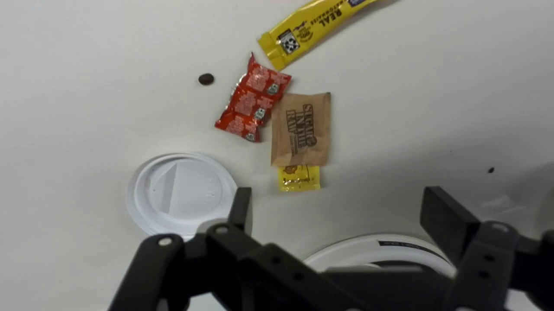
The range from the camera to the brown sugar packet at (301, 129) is 25.9 cm.
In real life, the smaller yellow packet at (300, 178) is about 3.7 cm long.
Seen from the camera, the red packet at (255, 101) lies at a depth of 24.7 cm.
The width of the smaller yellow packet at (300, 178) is 2.3 cm.
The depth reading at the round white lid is 28.2 cm.
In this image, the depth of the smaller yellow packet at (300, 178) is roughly 28.0 cm.
